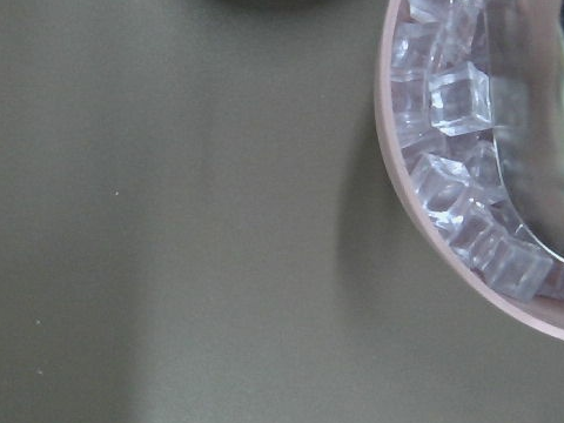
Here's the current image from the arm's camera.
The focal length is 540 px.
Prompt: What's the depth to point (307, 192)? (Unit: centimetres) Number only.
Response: 28.6

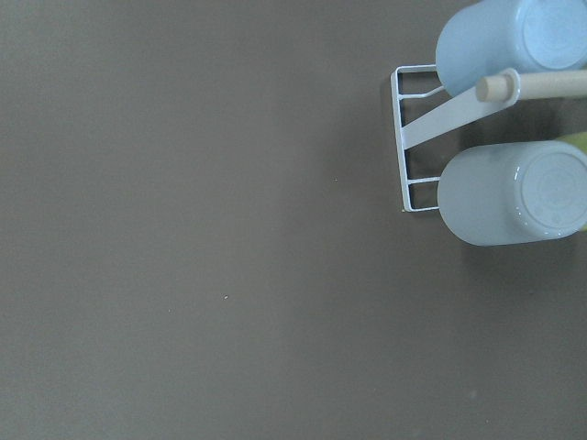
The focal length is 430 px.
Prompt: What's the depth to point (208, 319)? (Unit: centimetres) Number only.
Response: 38.3

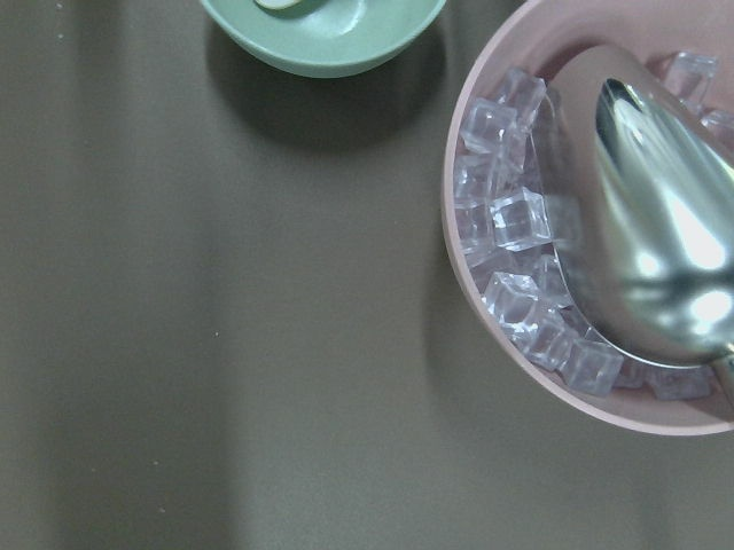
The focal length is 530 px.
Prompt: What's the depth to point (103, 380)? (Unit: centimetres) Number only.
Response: 28.5

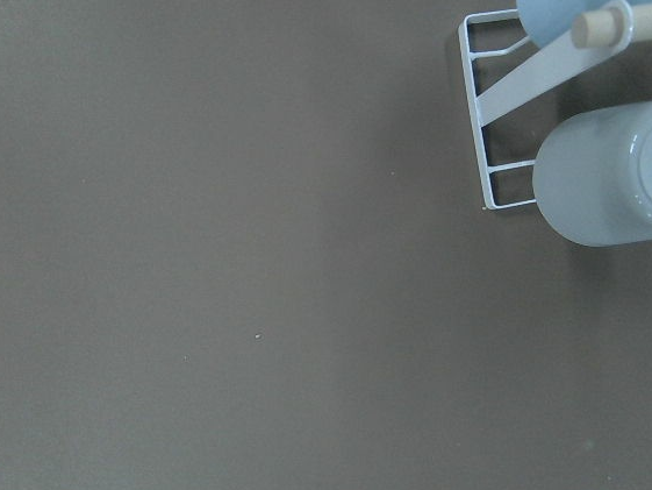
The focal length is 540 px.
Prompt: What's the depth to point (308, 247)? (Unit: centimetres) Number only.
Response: 37.4

